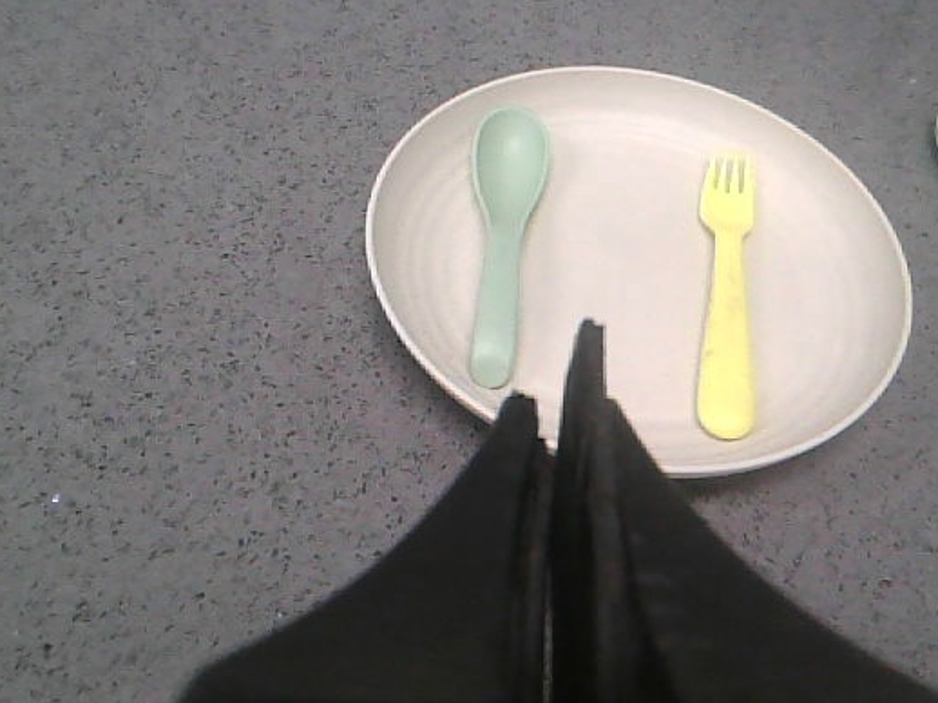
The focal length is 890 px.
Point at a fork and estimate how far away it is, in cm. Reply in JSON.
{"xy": [727, 189], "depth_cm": 42.4}
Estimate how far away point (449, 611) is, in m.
0.069
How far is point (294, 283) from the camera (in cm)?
36.7
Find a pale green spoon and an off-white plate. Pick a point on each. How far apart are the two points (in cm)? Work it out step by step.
Pale green spoon: pixel (509, 153), depth ≈ 41.0 cm
Off-white plate: pixel (618, 252), depth ≈ 40.1 cm
Gap in the image plane ≈ 6.8 cm
Depth gap = 41.0 − 40.1 = 0.9 cm
Distance = √(gap in the image plane² + depth gap²) = √(6.8² + 0.9²) = 6.9 cm
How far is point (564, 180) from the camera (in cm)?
42.5
